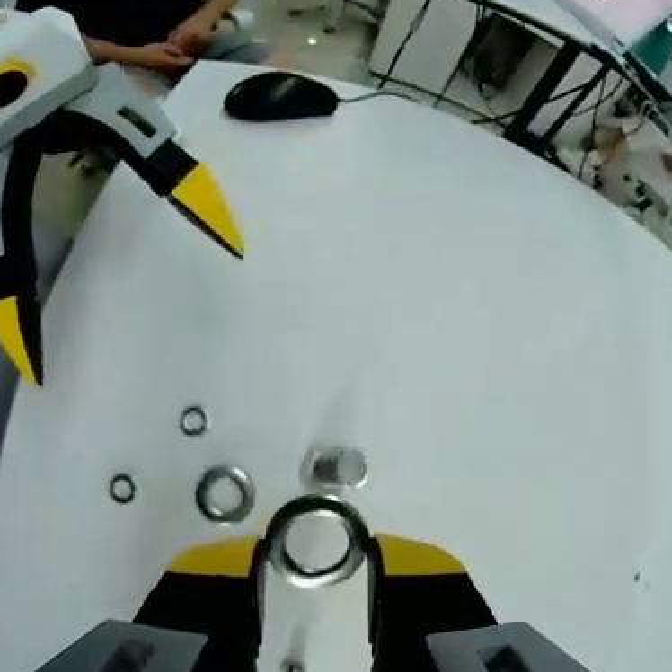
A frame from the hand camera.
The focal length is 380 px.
| farther from lens, the small silver washer at pixel <225, 471> or the black mouse | the black mouse |
| the small silver washer at pixel <225, 471> grip opening | 3.6 cm |
